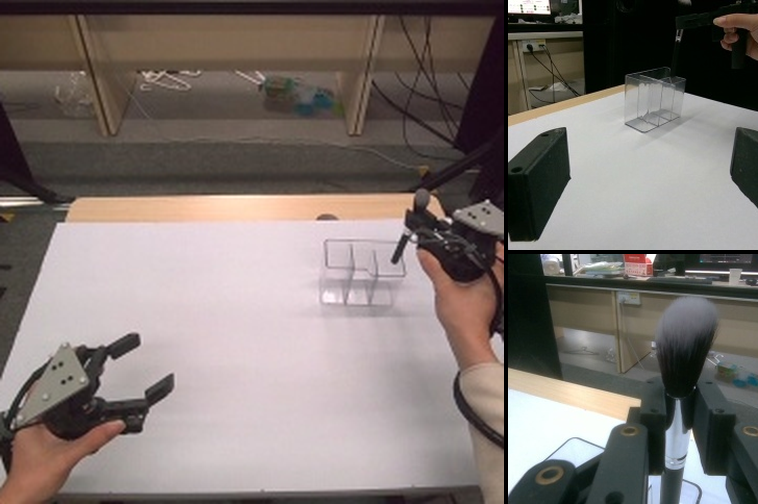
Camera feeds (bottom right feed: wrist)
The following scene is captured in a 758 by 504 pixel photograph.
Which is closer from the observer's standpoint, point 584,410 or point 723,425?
point 723,425

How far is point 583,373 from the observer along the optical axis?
6.544ft

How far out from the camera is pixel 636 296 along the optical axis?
1.534 meters

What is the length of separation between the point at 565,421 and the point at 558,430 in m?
0.024

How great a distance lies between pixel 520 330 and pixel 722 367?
4.851ft

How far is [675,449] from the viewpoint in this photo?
9.0cm

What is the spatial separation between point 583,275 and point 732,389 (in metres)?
1.369

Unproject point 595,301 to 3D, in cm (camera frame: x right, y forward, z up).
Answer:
(-26.6, 169.4, 56.9)

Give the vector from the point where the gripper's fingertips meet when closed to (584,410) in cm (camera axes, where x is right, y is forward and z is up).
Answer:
(-10.8, 31.7, -5.2)

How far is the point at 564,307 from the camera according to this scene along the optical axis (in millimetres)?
1860

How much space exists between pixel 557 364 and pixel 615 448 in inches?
59.37

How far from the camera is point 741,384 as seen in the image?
5.612 feet

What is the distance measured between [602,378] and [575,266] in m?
0.923

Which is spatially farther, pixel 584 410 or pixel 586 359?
pixel 586 359

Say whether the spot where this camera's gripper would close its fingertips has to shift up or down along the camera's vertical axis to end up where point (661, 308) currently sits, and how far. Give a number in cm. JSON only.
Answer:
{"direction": "up", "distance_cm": 47.8}

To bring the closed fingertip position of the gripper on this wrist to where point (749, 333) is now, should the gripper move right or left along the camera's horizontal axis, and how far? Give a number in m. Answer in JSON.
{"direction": "right", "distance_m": 0.688}

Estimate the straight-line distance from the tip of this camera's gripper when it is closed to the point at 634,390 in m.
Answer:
1.610

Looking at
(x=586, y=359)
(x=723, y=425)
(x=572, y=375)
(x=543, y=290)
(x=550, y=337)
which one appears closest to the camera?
(x=723, y=425)

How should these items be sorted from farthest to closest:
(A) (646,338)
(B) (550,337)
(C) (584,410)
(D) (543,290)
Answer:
(A) (646,338) > (B) (550,337) > (D) (543,290) > (C) (584,410)

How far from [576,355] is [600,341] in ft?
1.274

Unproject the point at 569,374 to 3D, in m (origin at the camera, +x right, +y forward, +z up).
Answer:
(-0.538, 1.998, 0.040)

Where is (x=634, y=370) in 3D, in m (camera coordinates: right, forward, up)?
(0.019, 2.001, 0.078)

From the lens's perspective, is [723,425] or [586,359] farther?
[586,359]

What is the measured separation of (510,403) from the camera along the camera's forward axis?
18.16 inches

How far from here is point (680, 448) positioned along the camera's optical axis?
0.089 metres

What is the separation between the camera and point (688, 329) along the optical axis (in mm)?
58

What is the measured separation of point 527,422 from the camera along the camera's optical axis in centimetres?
40.7
